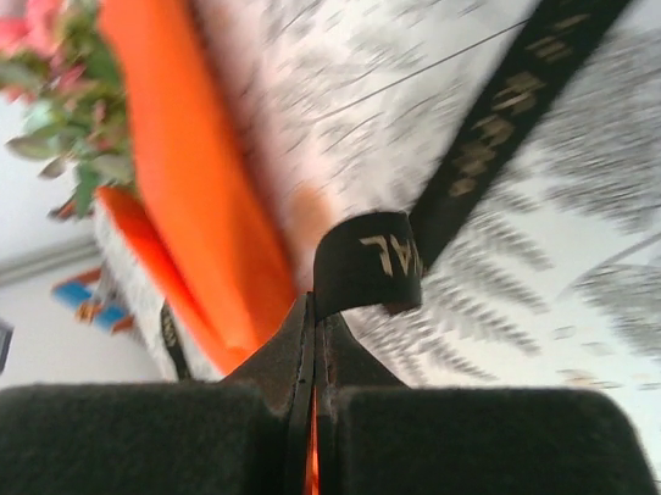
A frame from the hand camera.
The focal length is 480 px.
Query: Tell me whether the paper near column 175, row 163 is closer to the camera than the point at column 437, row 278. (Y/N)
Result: N.
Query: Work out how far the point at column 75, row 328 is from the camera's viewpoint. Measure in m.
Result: 0.839
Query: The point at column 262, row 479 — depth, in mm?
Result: 46
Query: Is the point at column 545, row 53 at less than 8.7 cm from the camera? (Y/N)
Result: N.
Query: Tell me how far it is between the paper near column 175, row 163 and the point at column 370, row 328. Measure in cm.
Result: 13.9
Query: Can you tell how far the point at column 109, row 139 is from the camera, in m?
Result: 0.388
